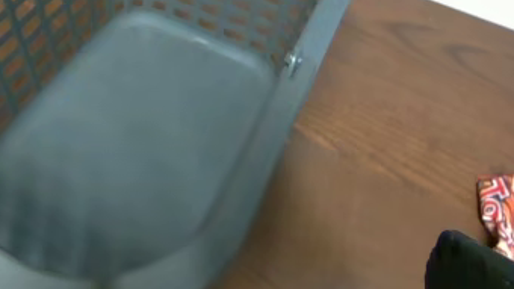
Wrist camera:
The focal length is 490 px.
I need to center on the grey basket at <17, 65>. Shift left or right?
For the grey basket at <17, 65>, it's left.
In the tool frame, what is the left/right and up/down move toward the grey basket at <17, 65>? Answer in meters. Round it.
The gripper should go 0.18 m left and 0.13 m down.
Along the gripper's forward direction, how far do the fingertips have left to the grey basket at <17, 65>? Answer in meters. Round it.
It's 0.39 m.
